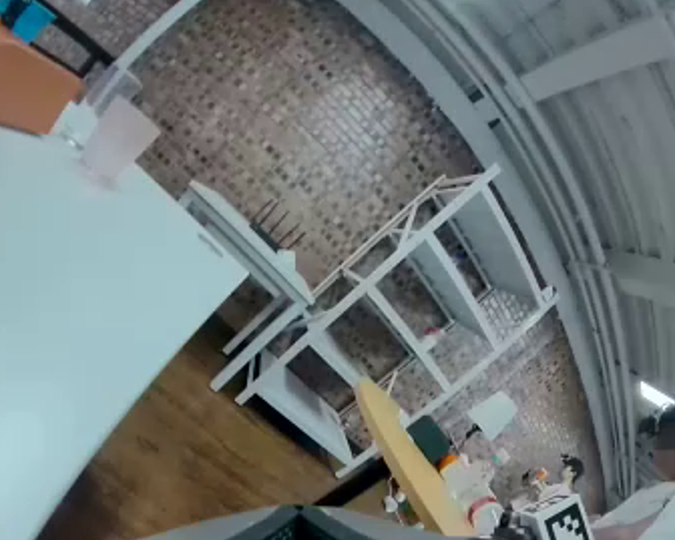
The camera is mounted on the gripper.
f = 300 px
**Question:** how far away is the surface at (157,157) from the camera in this shot
[centimetres] A rough figure will do. Just the number.
**Answer:** 202

**Question:** how far away is the surface at (322,362) from the camera in this shot
[centimetres] A rough figure will do. Just the number.
**Answer:** 237

**Question:** how far away is the surface at (232,354) from the camera in this shot
[centimetres] A rough figure will do. Just the number.
**Answer:** 198

**Question:** how far away is the surface at (246,484) from the camera in this shot
[centimetres] A rough figure will do. Just the number.
**Answer:** 111

**Question:** how far away is the surface at (195,426) from the camera in this shot
[centimetres] A rough figure will do. Just the number.
**Answer:** 118

